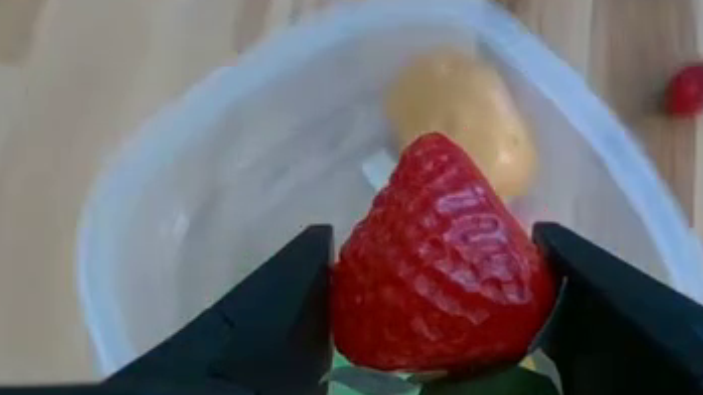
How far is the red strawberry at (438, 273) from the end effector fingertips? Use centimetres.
2.2 cm
